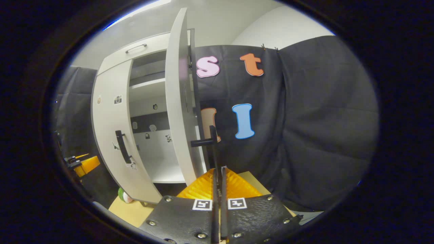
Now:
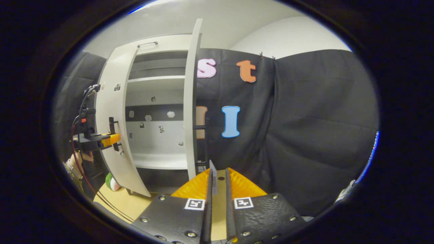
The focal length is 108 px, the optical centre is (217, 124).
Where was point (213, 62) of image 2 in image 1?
[214, 59]
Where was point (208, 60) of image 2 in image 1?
[208, 58]
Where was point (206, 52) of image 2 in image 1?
[205, 50]
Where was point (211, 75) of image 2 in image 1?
[215, 73]
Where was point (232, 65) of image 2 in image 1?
[236, 61]
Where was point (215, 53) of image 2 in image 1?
[215, 50]
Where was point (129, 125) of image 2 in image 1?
[135, 137]
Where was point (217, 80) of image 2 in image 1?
[222, 77]
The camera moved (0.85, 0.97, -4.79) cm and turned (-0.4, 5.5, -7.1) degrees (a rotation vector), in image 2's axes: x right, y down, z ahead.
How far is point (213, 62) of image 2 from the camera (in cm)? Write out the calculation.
Match in image 1: (214, 59)
Lens distortion: too large to triangulate
Estimated depth ~ 39.4 cm
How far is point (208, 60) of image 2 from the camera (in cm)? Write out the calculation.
Match in image 1: (208, 58)
Lens distortion: too large to triangulate
Estimated depth ~ 37.8 cm
